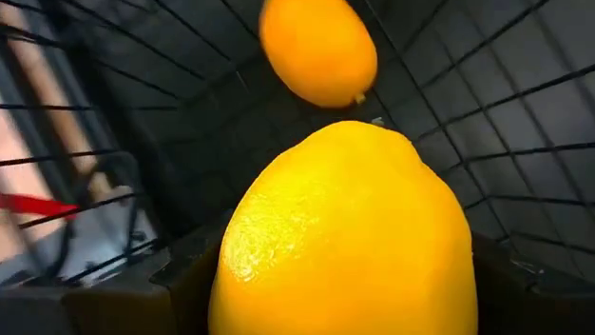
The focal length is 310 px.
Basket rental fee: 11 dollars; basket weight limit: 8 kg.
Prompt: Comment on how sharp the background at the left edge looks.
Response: The background at the left edge is blurry and out of focus.

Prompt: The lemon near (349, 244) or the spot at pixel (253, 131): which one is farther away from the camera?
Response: The spot at pixel (253, 131)

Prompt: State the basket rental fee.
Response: 11 dollars

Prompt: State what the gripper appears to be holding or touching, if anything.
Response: Apparently the large orange-yellow item up close

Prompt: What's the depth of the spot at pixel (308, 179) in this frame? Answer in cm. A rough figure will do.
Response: 7 cm

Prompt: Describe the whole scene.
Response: Two orange-yellow, rounded items that look like fruit are seen against a black wire basket. One is very close to the camera at the bottom, and a more oval one is farther away near the top. Blurry pinkish, red and grey areas show through the wires on the left.

